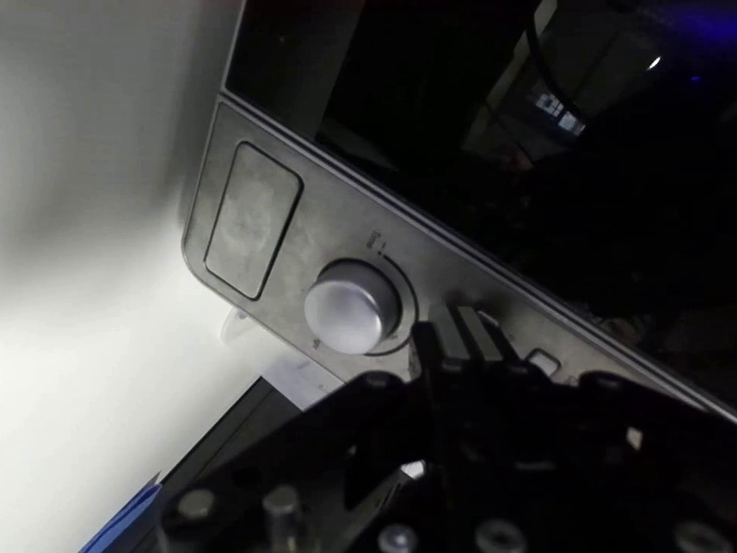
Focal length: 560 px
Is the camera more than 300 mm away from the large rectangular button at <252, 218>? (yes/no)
no
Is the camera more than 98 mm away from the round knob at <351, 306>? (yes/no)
yes
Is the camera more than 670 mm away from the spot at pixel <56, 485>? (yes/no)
no
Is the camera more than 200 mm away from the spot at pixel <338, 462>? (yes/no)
no
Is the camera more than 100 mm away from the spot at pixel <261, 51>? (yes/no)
yes
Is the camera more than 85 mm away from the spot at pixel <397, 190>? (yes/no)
yes
